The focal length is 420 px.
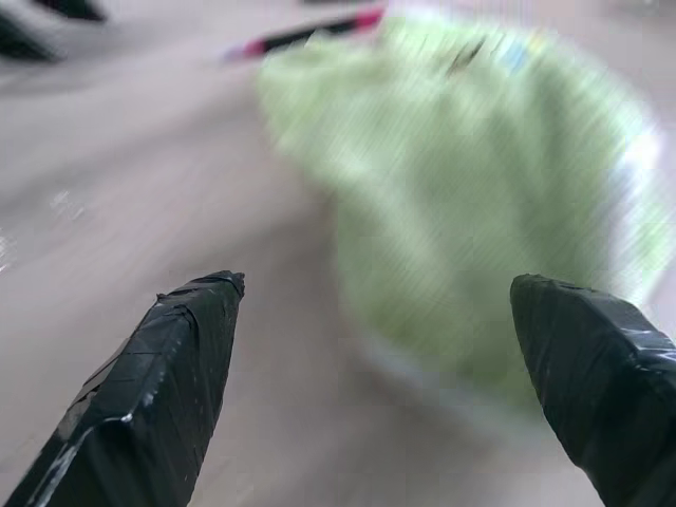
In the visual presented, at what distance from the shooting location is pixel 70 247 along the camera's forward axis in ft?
0.574

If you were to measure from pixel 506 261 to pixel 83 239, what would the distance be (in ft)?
0.551

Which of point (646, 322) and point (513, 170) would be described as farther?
point (513, 170)

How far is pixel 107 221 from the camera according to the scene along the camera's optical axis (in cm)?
18.4

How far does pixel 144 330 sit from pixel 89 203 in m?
0.153

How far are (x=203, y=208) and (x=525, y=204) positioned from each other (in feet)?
0.432

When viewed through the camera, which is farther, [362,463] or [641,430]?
[362,463]

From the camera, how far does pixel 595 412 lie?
0.220 ft

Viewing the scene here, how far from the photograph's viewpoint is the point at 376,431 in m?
0.113

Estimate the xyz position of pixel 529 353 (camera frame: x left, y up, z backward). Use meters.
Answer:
(-0.042, -0.022, -0.090)

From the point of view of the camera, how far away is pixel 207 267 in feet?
0.533

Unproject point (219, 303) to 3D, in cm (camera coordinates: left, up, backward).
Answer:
(2.4, -1.0, -8.7)

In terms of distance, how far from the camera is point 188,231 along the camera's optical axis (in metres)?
0.178

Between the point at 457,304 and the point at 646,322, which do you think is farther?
the point at 457,304

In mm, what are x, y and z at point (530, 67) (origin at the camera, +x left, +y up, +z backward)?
(-71, 68, -149)

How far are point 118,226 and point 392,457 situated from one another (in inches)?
5.81

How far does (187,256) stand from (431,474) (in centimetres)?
11.9

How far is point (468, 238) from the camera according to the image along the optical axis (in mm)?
120

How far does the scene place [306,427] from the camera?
0.114 meters

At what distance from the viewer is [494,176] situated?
130mm

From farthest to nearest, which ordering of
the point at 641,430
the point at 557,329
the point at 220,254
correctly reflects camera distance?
the point at 220,254
the point at 557,329
the point at 641,430

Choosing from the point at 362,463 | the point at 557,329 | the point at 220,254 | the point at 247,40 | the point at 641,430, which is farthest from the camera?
the point at 247,40

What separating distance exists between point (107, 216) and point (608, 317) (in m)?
0.191
